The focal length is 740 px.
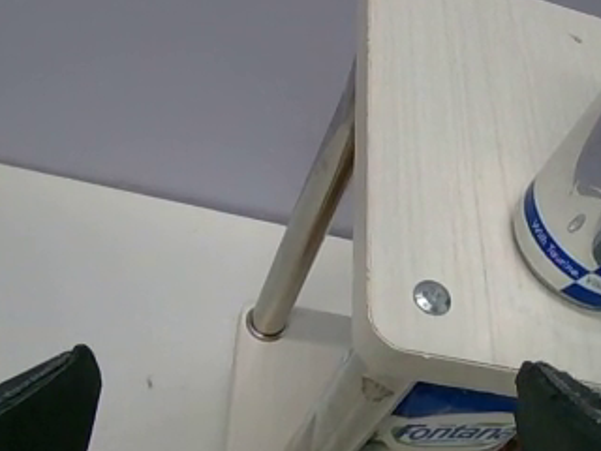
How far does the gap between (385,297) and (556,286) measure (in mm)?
58

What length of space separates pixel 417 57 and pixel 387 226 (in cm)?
8.8

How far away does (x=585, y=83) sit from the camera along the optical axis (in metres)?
0.308

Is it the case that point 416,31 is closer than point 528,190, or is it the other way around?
point 528,190

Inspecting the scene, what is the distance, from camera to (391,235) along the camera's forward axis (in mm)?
227

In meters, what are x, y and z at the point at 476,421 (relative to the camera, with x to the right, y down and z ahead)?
(0.071, 0.079, 0.287)

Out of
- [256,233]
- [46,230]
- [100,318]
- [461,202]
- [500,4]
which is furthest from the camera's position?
[256,233]

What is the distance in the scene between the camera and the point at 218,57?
0.547 metres

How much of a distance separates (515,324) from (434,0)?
6.10 inches

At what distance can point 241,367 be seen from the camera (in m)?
0.513

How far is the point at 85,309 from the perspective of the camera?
569 millimetres

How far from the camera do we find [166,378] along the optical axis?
0.550 m

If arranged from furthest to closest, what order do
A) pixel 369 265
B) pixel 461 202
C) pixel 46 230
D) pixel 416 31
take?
1. pixel 46 230
2. pixel 416 31
3. pixel 461 202
4. pixel 369 265

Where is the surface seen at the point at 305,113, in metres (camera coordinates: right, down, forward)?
(0.004, -0.086, 0.583)

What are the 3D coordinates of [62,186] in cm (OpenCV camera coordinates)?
(-20.0, -3.2, 63.4)

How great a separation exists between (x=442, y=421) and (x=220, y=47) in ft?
1.130

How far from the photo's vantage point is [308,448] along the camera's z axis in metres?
0.299

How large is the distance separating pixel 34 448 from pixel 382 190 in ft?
0.477

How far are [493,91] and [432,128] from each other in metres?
0.040

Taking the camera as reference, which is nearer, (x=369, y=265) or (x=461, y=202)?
(x=369, y=265)

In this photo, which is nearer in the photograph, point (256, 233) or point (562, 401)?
point (562, 401)

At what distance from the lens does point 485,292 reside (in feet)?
0.734

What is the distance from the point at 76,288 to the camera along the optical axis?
57.8 cm
